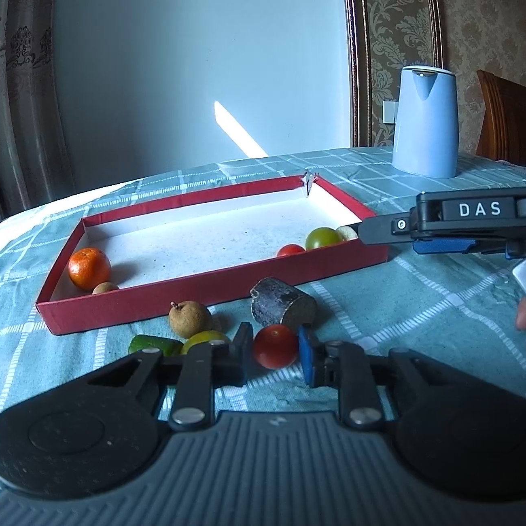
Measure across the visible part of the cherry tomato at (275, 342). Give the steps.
Physical size ≈ 2.3 cm
Endpoints: (275, 324), (275, 369)
Apparent size = 369 - 324 = 45 px
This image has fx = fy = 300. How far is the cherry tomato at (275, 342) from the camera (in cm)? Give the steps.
Distance = focal length × physical size / apparent size = 300 × 2.3 / 45 = 15.3 cm
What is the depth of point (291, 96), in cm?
105.9
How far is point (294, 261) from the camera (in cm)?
23.6
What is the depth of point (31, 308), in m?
0.226
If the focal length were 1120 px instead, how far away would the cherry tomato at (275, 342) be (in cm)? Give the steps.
Distance = focal length × physical size / apparent size = 1120 × 2.3 / 45 = 57.2 cm
